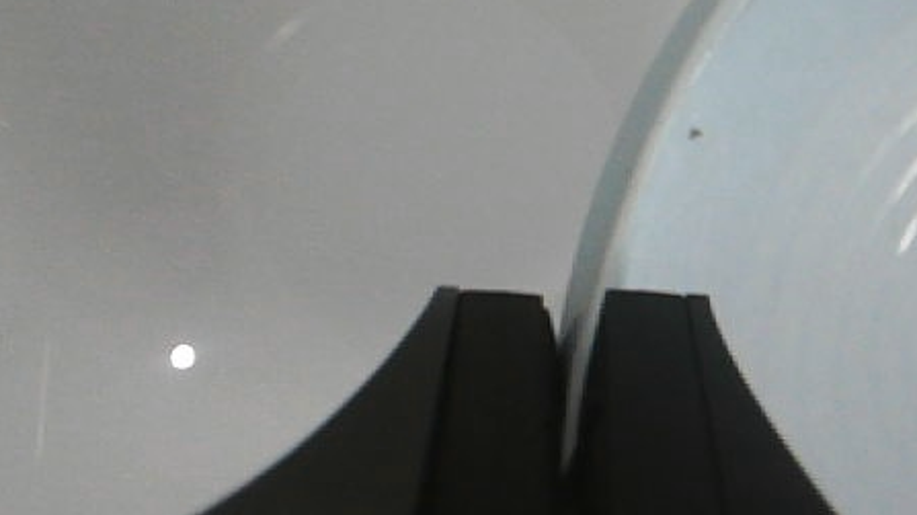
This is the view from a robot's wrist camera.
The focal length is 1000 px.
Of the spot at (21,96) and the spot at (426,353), the spot at (426,353) is higher.
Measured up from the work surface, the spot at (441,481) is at 18 cm.
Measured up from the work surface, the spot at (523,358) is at 17 cm.
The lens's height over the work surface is 26 cm.
